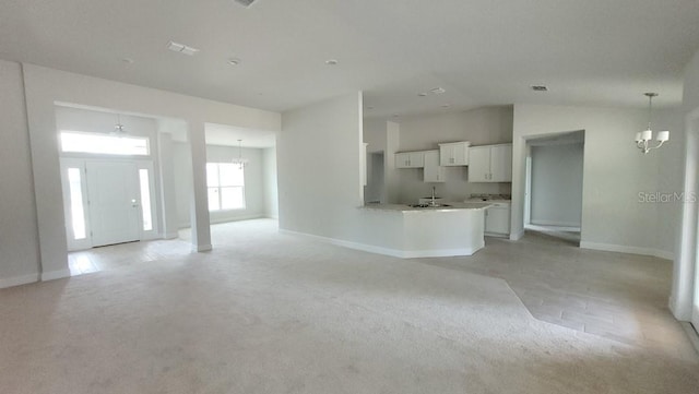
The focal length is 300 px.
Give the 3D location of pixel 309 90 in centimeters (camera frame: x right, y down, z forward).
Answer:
(-71, -190, 535)

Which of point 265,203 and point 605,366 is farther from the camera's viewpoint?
point 265,203

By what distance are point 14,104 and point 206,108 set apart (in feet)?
8.50

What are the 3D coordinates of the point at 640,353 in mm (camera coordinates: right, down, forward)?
(2344, 1258, 2422)

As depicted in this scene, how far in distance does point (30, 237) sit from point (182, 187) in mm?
5122

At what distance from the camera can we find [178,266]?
4918 mm

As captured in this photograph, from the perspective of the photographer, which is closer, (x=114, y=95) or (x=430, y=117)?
(x=114, y=95)

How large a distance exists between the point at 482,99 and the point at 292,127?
4.16 m

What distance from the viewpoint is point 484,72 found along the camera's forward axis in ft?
13.8

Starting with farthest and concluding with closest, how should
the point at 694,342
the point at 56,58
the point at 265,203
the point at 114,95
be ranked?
the point at 265,203
the point at 114,95
the point at 56,58
the point at 694,342

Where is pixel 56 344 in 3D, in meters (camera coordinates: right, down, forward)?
(-2.57, 1.29, 2.64)

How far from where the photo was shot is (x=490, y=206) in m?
6.75

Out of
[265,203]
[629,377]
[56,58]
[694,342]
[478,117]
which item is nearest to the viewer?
[629,377]

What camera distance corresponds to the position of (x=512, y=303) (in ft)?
10.9

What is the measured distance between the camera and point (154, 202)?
724 centimetres

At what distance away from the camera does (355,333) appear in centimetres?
274

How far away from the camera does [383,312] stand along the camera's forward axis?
10.4ft

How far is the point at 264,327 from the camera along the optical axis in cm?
286

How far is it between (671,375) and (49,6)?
18.8ft

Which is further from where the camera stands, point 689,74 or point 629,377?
point 689,74

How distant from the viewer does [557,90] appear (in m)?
4.71

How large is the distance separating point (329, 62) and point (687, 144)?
393 centimetres

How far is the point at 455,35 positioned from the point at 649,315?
3465 millimetres
